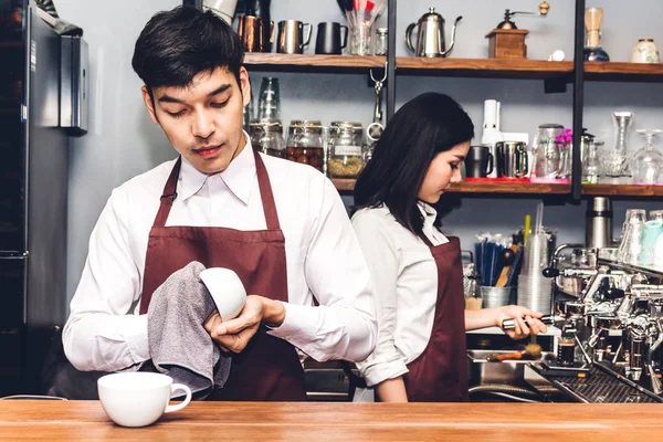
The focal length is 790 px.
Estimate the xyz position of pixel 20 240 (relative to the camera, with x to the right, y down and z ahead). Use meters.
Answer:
(-1.03, 0.06, 2.62)

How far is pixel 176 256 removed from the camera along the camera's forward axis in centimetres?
168

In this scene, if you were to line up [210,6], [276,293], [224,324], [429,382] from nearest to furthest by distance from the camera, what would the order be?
1. [224,324]
2. [276,293]
3. [429,382]
4. [210,6]

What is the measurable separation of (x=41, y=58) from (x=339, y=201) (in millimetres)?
1533

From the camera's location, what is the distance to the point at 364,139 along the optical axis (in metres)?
3.35

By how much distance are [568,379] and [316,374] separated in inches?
35.0

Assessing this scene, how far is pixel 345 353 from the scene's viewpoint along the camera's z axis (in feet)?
5.33

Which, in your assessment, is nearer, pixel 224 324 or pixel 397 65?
pixel 224 324

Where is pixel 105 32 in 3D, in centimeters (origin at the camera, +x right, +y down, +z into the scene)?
(-95, -79, 333)

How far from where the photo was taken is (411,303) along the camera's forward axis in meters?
2.09

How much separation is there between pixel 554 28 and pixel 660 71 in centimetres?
52

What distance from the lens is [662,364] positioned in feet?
7.00

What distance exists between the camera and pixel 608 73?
317cm

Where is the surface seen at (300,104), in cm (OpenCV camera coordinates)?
(-14, -51, 343)

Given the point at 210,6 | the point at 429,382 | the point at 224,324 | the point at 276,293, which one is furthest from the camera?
the point at 210,6

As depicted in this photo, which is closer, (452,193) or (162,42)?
(162,42)

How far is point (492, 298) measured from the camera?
3.12 m

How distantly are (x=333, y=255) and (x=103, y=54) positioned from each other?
2.06m

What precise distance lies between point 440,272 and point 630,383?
2.02 ft

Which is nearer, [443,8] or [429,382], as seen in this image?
[429,382]

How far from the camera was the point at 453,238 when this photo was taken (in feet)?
7.47

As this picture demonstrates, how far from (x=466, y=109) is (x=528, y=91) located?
11.3 inches

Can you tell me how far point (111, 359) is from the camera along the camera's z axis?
1552 millimetres
